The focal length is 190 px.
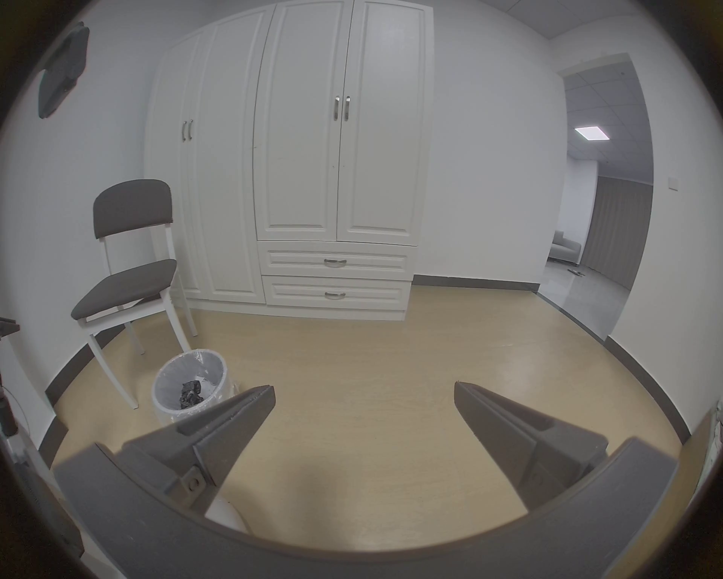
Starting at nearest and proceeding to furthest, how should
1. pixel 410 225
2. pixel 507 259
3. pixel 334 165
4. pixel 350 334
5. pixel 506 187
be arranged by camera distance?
pixel 334 165
pixel 410 225
pixel 350 334
pixel 506 187
pixel 507 259

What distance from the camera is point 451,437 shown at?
1.672 ft

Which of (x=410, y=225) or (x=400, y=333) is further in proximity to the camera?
(x=400, y=333)

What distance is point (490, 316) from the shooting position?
1.234 m

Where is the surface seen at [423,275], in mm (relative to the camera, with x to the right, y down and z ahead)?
(518, -118, 1599)

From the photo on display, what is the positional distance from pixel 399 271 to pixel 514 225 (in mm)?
1325

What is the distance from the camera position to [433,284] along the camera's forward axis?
164.7cm

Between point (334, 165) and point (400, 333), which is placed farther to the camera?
point (400, 333)

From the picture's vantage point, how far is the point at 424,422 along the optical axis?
56.9 cm

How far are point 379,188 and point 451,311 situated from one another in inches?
36.29

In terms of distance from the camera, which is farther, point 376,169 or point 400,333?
point 400,333

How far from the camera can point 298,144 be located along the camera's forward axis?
0.707m

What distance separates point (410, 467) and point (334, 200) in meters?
1.025

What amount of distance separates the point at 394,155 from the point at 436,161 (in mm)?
688

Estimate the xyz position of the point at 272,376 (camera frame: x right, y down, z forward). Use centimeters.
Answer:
(-35.9, 34.8, 70.7)

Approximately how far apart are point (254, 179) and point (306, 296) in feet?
2.103

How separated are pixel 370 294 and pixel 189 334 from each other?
1.034 meters

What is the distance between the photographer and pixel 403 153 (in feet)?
2.433

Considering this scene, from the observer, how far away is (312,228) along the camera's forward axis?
0.878 meters

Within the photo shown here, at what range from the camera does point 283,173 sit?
2.489 ft

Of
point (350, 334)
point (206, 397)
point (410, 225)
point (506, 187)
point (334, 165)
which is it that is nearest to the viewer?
point (206, 397)

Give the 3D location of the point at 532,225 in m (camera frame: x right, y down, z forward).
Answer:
(1.591, -0.596, 1.410)

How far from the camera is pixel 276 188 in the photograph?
786 mm
